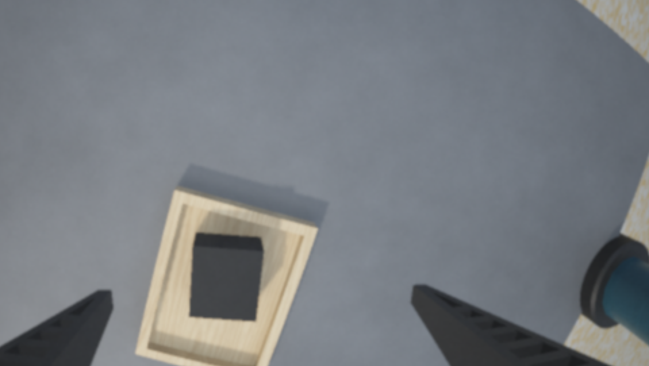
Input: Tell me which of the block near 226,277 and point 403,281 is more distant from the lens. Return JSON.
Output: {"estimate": "point 403,281"}
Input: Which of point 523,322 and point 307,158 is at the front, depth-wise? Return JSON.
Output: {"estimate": "point 307,158"}
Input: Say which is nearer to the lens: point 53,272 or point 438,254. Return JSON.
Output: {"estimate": "point 53,272"}
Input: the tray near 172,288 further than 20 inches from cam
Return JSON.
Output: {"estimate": false}
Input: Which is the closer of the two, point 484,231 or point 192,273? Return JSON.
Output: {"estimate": "point 192,273"}
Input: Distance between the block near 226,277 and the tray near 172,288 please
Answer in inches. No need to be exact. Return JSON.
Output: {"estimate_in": 2}
